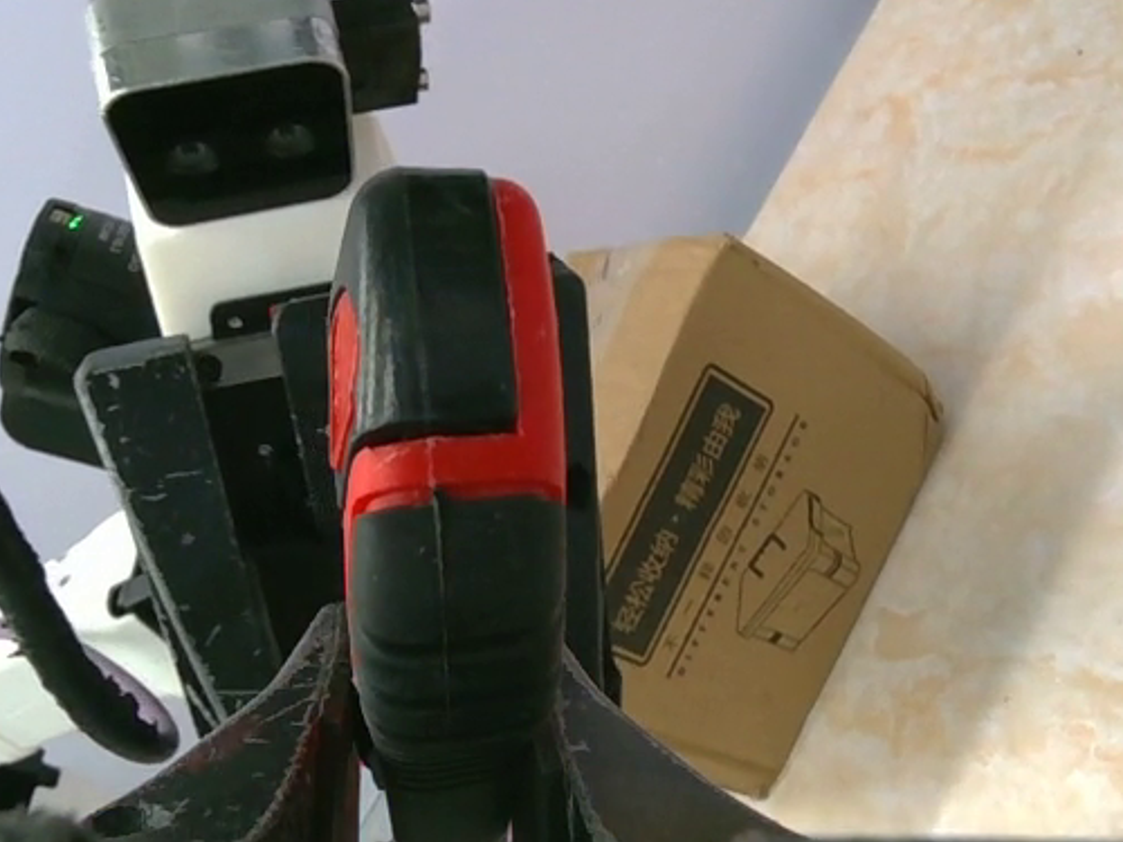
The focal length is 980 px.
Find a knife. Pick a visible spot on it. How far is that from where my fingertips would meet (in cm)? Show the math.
Where the fingertips would meet: at (448, 628), depth ≈ 14.9 cm
Knife: at (448, 510), depth ≈ 8.5 cm
Ahead = object depth - fingertip depth = 8.5 - 14.9 = -6.4 cm
Right of the fingertips ≈ 0.2 cm
Down from the fingertips ≈ -1.9 cm
Total distance = √(ahead² + right² + down²) = √((-6.4)² + 0.2² + (-1.9)²) = 6.7 cm
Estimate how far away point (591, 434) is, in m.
0.193
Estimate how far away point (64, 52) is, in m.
0.635
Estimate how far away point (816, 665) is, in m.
0.522
